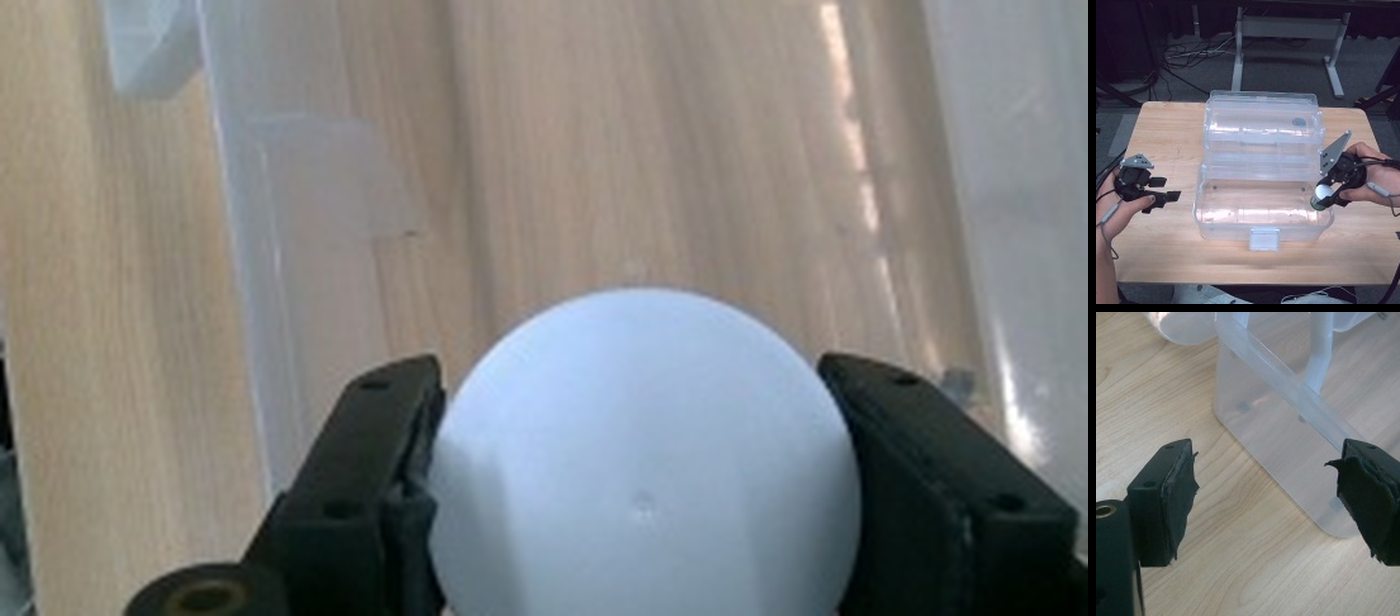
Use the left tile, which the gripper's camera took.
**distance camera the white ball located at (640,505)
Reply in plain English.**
It's 83 millimetres away.

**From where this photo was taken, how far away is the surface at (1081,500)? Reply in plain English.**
Close to 251 millimetres.

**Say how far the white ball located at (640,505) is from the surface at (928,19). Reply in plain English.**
The distance is about 226 millimetres.

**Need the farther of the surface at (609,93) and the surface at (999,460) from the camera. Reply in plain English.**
That would be the surface at (609,93).

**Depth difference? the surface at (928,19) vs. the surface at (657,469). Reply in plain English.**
Around 180 millimetres deeper.

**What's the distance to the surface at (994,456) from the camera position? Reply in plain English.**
About 78 millimetres from the camera.

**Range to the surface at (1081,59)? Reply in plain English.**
Around 262 millimetres.

